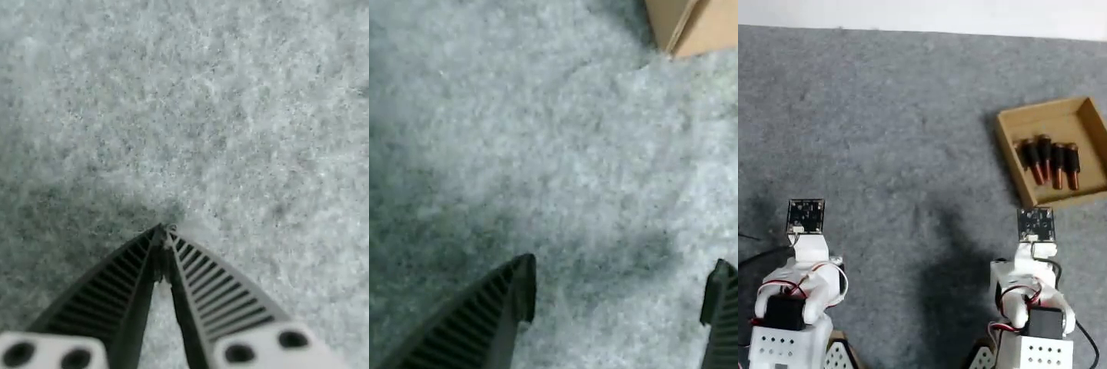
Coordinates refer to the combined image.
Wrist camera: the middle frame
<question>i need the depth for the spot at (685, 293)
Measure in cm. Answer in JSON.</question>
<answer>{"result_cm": 13.0}</answer>
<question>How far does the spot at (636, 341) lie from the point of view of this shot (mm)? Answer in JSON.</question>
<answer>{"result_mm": 128}</answer>
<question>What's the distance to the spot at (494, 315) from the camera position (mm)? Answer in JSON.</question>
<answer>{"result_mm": 100}</answer>
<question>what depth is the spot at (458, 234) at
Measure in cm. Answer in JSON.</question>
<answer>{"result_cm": 13.4}</answer>
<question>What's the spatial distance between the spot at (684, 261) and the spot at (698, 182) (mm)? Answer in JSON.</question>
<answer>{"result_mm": 26}</answer>
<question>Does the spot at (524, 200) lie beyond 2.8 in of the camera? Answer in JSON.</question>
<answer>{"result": true}</answer>
